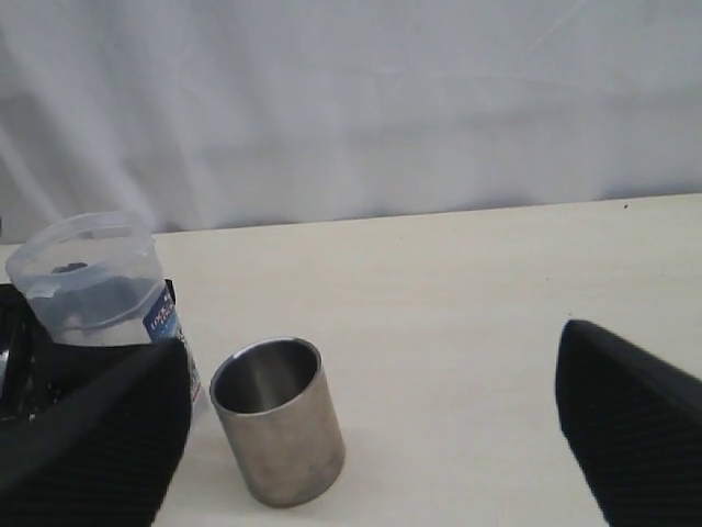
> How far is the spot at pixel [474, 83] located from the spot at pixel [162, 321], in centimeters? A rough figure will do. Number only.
42
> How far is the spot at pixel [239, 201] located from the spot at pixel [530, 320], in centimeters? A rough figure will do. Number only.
43
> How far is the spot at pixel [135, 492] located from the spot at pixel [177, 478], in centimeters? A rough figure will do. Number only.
33
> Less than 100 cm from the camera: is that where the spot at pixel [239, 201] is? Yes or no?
yes
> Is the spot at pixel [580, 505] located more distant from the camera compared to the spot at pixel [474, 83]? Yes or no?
no
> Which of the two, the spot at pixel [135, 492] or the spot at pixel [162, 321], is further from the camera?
spot at pixel [162, 321]
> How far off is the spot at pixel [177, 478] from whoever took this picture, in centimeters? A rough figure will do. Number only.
38
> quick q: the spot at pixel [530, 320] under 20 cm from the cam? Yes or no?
no
